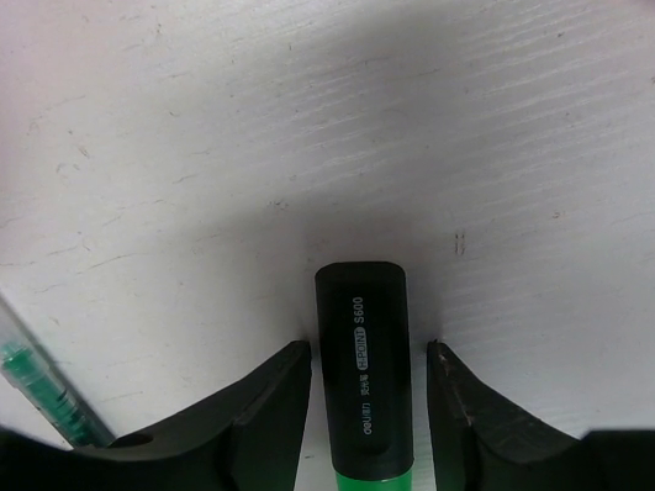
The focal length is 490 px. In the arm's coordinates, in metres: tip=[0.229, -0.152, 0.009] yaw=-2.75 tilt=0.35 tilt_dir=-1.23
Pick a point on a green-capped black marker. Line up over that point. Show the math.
Green-capped black marker: at (362, 295)
Spot straight below the gripper: (366, 351)
Error right in the image ≈ -0.001 m
Error up in the image ≈ 0.026 m
Image right, in the arm's axes = (cos(yaw), sin(yaw)) = (cos(-2.75), sin(-2.75)) = (-0.924, -0.382)
Image up, in the arm's axes = (-sin(yaw), cos(yaw)) = (0.382, -0.924)
Move = error right × image right + error up × image up = -0.001 × (-0.924, -0.382) + 0.026 × (0.382, -0.924) = (0.011, -0.024) m
New position = tip + move = (0.229, -0.152) + (0.011, -0.024) = (0.240, -0.176) m
Length of the move = √(0.011² + (-0.024)²) = 0.026 m
Lined up before the move (within 0.02 m)? 0.026 ≥ 0.02, so no
